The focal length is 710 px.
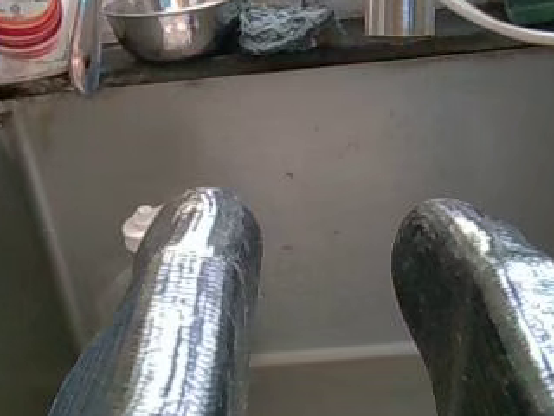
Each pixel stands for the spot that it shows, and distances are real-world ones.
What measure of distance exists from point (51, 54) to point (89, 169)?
0.250 ft

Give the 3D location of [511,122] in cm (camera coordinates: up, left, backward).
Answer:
(5.3, -14.6, -42.8)

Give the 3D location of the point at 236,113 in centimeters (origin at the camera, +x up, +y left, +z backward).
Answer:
(5.8, 2.5, -42.6)

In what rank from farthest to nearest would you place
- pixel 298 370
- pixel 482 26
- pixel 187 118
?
1. pixel 298 370
2. pixel 187 118
3. pixel 482 26

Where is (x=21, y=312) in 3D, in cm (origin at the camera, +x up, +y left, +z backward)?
(-6.2, 15.3, -41.8)

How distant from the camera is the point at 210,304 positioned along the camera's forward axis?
68mm

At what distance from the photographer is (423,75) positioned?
41.2cm

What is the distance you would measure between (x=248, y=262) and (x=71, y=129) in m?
0.373

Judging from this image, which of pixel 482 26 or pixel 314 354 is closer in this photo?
pixel 482 26

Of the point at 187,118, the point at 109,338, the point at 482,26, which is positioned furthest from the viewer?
the point at 187,118

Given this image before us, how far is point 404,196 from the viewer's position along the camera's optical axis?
17.85 inches

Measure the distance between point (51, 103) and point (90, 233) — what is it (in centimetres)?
9.2

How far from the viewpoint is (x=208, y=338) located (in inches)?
2.55

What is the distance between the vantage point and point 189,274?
71 millimetres

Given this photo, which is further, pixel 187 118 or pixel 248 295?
pixel 187 118

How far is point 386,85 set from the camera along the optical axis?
0.416 metres

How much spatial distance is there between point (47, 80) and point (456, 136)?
0.832 ft

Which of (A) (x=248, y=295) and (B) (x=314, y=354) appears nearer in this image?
(A) (x=248, y=295)

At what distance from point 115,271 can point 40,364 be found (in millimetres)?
79

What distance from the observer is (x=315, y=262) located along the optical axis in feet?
1.570

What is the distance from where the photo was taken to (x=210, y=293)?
69 mm

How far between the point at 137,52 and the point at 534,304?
377 millimetres

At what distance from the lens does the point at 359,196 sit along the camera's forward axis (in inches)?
17.85
